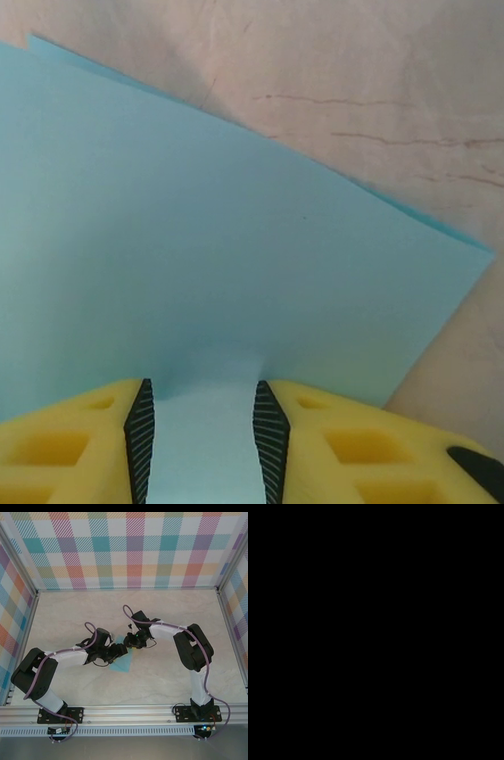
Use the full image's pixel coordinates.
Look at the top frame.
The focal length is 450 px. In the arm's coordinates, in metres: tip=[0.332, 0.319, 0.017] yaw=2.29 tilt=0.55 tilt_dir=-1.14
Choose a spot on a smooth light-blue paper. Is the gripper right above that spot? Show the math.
Smooth light-blue paper: at (183, 244)
Spot straight below the gripper: (212, 394)
Error right in the picture ≈ -0.006 m
Error up in the picture ≈ 0.034 m
Picture right, in the arm's axes = (cos(yaw), sin(yaw)) = (cos(2.29), sin(2.29)) = (-0.659, 0.752)
Picture up, in the arm's axes = (-sin(yaw), cos(yaw)) = (-0.752, -0.659)
Move = error right × picture right + error up × picture up = -0.006 × (-0.659, 0.752) + 0.034 × (-0.752, -0.659) = (-0.022, -0.027) m
Goal = tip + move = (0.332, 0.319) + (-0.022, -0.027) = (0.310, 0.292) m
Distance to move = √((-0.022)² + (-0.027)²) = 0.035 m
Lined up (within 0.02 m)? 0.035 ≥ 0.02, so no
